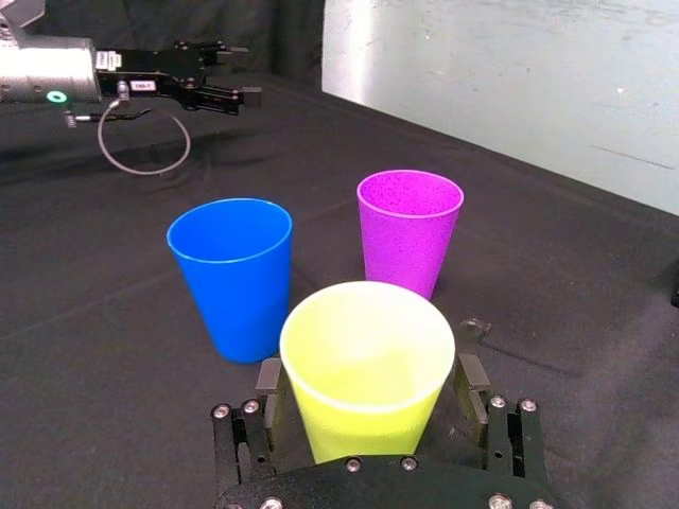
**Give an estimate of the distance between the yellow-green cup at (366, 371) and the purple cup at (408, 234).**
roughly 81 millimetres

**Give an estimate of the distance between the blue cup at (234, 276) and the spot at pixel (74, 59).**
roughly 311 millimetres

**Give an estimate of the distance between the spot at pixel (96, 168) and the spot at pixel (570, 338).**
roughly 504 millimetres

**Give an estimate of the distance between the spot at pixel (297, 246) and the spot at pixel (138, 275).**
roughly 124 millimetres

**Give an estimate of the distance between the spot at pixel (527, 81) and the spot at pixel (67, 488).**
roughly 813 millimetres

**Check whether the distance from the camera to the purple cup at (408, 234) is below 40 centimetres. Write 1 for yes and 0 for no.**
1

